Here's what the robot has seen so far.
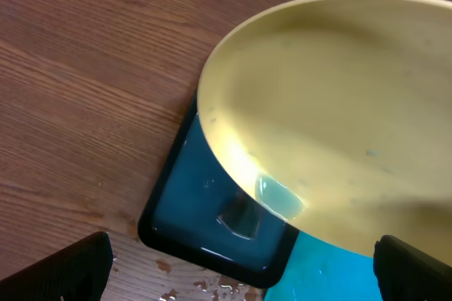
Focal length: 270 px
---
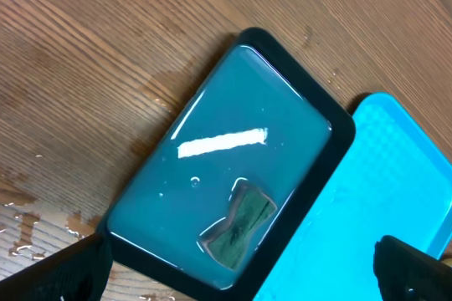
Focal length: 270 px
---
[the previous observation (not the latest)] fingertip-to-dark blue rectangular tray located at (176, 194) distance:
28 centimeters
